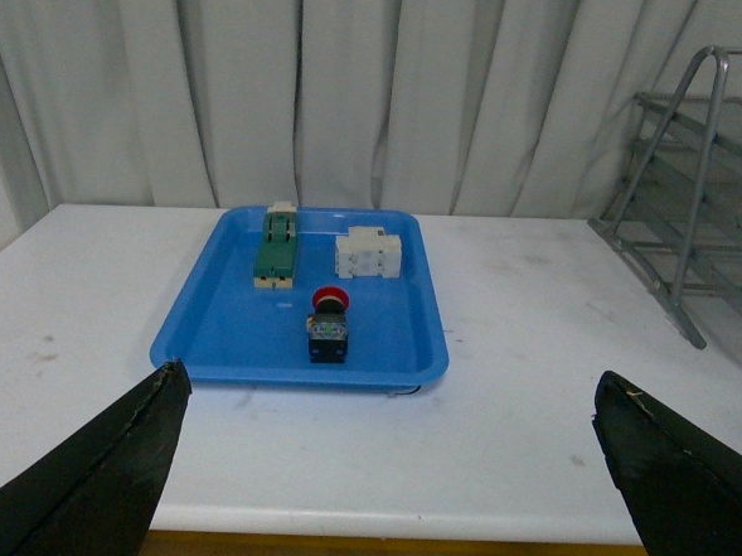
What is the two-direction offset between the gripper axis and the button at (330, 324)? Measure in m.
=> It's 0.016 metres left and 0.222 metres down.
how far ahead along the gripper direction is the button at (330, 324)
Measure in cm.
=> Around 30.7 centimetres forward.
